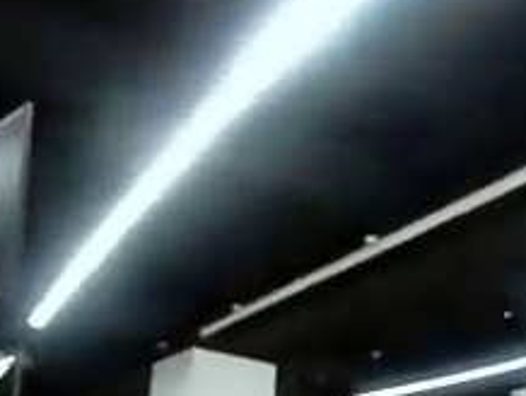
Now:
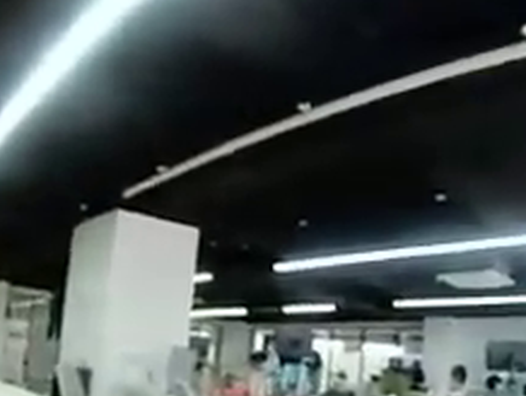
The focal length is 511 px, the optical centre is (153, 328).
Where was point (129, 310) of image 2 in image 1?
out of view
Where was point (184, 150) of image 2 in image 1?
[257, 289]
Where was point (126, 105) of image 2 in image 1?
[201, 245]
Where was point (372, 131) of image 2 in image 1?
[439, 255]
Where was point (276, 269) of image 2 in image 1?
out of view
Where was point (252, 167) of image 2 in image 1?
[325, 302]
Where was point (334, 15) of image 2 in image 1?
[393, 144]
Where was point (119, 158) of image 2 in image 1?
[194, 297]
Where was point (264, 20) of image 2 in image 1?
[328, 155]
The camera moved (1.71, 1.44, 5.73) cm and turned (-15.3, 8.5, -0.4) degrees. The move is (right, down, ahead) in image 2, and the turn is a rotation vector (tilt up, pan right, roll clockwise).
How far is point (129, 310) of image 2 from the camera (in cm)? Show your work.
Same point in image 1: out of view, so can't triangulate
Depth by eye ~ 488.9 cm
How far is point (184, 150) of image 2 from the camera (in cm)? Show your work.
Same point in image 1: (257, 289)
Lens distortion: too large to triangulate
Depth by eye ~ 396.3 cm
